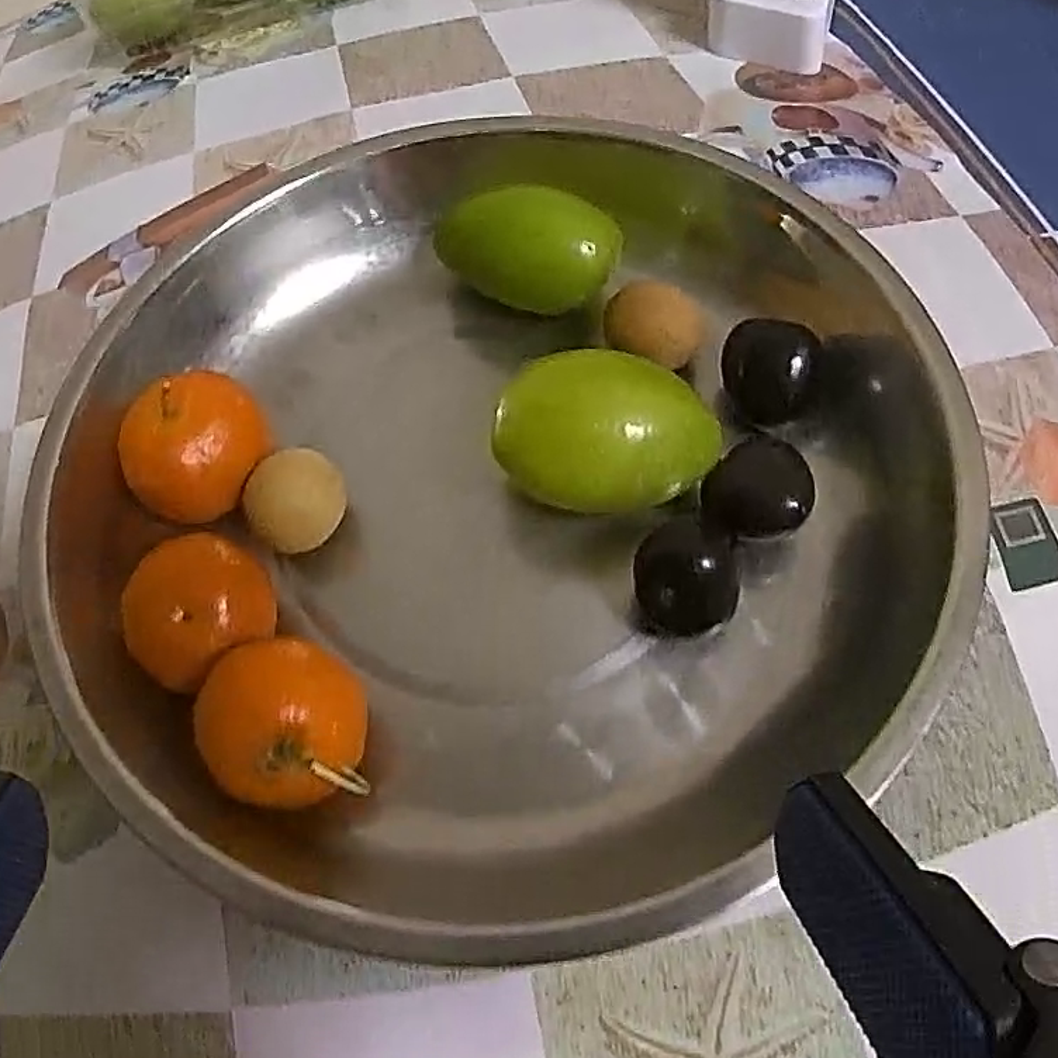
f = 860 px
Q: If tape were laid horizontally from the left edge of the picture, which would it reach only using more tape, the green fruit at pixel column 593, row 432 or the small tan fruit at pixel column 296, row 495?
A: the green fruit
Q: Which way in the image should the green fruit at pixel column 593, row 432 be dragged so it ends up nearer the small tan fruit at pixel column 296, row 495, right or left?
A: left
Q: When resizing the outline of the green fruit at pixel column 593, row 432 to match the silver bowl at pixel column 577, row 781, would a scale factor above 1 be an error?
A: no
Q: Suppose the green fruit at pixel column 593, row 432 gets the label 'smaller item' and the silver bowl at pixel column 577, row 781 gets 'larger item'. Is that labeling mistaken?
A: no
